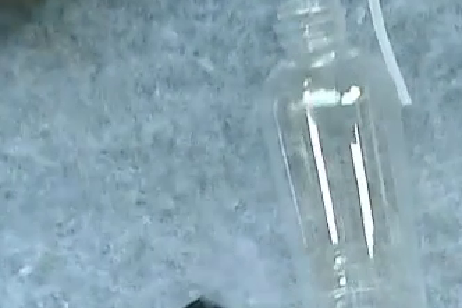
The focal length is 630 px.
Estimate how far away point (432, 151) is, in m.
0.20
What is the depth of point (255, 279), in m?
0.23
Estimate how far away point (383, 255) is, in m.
0.22
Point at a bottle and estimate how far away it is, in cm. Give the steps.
Location: (331, 109)
Edges: (279, 184), (406, 169)
Apparent span = sqrt((406 - 279)**2 + (184 - 169)**2) = 128 px
True span ~ 4.2 cm
Distance = focal length * true span / apparent span = 630 * 4.2 / 128 = 20.7 cm
